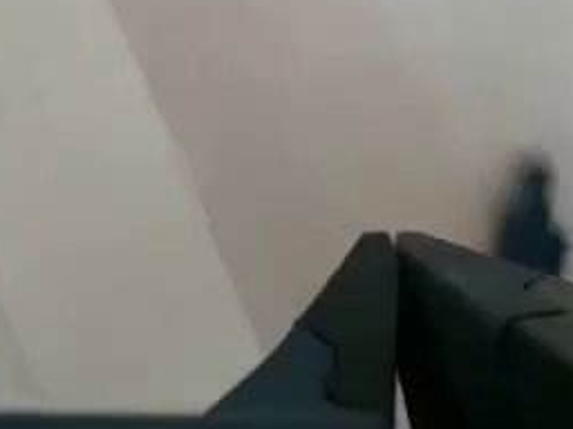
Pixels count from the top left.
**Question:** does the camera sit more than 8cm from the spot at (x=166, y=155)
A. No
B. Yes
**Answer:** B.

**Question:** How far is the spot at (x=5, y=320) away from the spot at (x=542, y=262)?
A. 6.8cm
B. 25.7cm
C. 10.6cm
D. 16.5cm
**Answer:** C.

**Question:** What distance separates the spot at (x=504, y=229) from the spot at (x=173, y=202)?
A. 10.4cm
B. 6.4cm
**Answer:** B.

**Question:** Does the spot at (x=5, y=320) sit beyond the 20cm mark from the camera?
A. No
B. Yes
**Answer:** A.

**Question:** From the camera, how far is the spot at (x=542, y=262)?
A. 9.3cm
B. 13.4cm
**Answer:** B.

